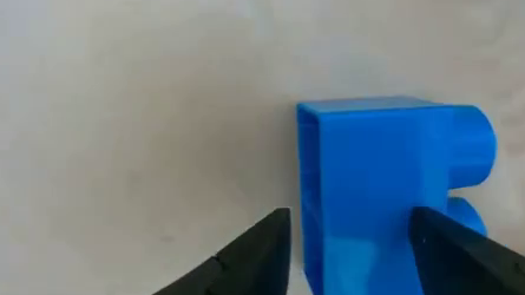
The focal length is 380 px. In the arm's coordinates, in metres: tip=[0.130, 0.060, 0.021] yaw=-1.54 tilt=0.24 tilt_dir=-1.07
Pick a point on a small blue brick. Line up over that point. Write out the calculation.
Small blue brick: at (394, 149)
Spot straight below the gripper: (350, 221)
Offset right in the image ≈ 0.010 m
Offset up in the image ≈ 0.023 m
Image right, in the arm's axes = (cos(yaw), sin(yaw)) = (cos(-1.54), sin(-1.54)) = (0.031, -1.000)
Image up, in the arm's axes = (-sin(yaw), cos(yaw)) = (1.000, 0.031)
Move = offset right · image right + offset up · image up = 0.010 · (0.031, -1.000) + 0.023 · (1.000, 0.031) = (0.023, -0.009) m
New position = tip + move = (0.130, 0.060) + (0.023, -0.009) = (0.153, 0.051) m
Distance to move = √(0.023² + (-0.009)²) = 0.025 m
Lined up to begin with (within 0.02 m)? 0.025 ≥ 0.02, so no
